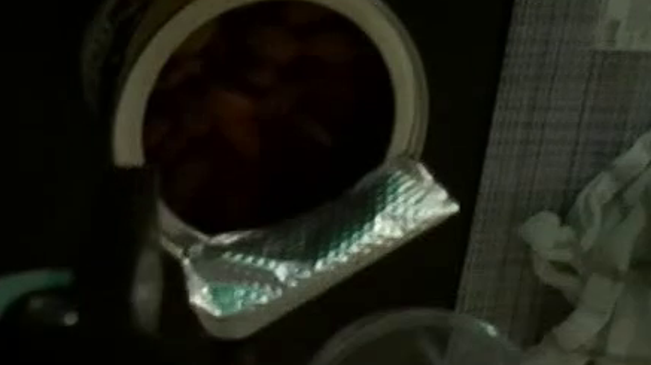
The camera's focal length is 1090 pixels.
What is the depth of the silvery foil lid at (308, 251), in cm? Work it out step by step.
Real span ~ 7.6 cm
Endpoints: (187, 291), (457, 204)
Span in pixels = sqrt((457 - 187)**2 + (291 - 204)**2) = 284 px
Distance = focal length * real span / span in pixels = 1090 * 7.6 / 284 = 29.2 cm
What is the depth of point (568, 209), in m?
0.397
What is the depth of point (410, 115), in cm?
29.5
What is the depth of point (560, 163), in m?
0.389
